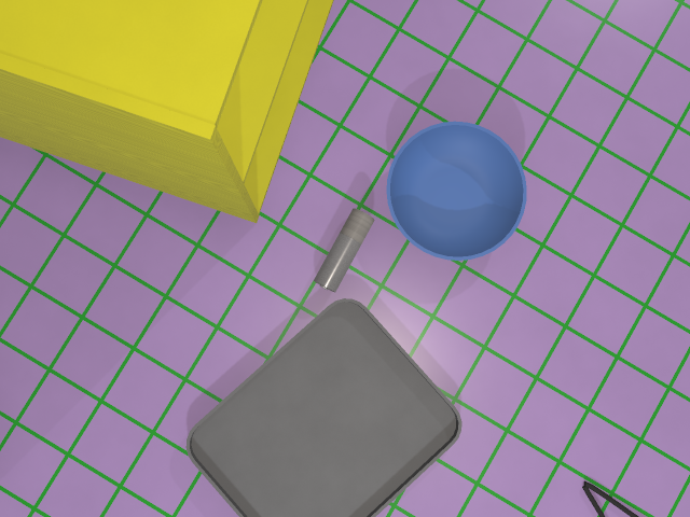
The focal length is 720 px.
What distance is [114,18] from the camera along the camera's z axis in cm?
33.4

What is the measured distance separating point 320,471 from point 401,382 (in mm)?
99

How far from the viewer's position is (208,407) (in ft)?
1.97

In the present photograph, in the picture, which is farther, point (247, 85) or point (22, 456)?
point (22, 456)

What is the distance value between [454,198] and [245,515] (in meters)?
0.32

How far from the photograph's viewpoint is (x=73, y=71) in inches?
13.02

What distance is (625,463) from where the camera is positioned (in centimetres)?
61.2

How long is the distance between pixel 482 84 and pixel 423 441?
1.024 ft

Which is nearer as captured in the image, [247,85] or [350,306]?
[247,85]

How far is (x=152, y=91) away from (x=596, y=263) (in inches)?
17.01

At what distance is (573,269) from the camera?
62.4 cm

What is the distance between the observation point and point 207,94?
13.10 inches

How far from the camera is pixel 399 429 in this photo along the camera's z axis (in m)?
0.60

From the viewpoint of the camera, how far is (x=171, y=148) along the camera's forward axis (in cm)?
38.6

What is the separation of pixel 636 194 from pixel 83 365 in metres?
0.50

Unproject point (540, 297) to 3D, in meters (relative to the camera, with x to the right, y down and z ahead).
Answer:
(0.167, 0.034, 0.621)

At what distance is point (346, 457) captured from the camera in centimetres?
59.8

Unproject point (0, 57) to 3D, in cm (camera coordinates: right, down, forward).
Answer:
(-15.9, -9.3, 32.9)

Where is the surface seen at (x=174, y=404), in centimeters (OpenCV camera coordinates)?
(-14.3, 12.2, 59.8)

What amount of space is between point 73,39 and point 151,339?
32.1cm
